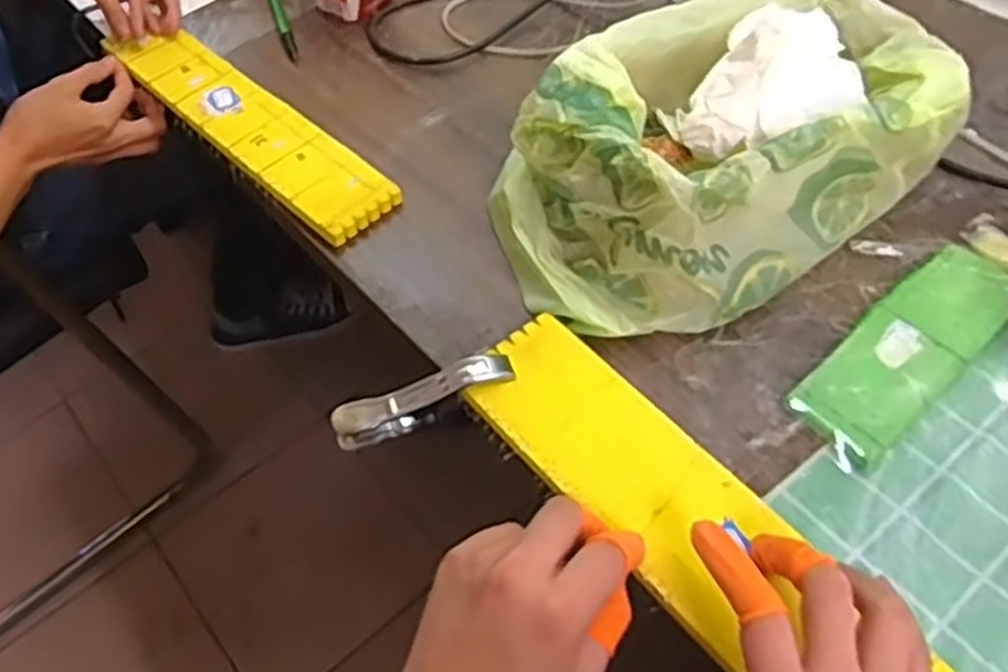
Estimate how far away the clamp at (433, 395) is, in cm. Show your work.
Endpoints: (334, 434), (511, 368)
Actual size ≈ 12.1 cm
Apparent size = √((511 - 334)² + (434 - 368)²) = 189 px
Focal length ≈ 850 px
Distance = focal length × actual size / apparent size = 850 × 12.1 / 189 = 54.4 cm
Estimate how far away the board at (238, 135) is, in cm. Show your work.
Endpoints: (146, 37), (373, 226)
Actual size ≈ 24.8 cm
Apparent size = √((373 - 146)² + (226 - 37)²) = 295 px
Distance = focal length × actual size / apparent size = 850 × 24.8 / 295 = 71.5 cm
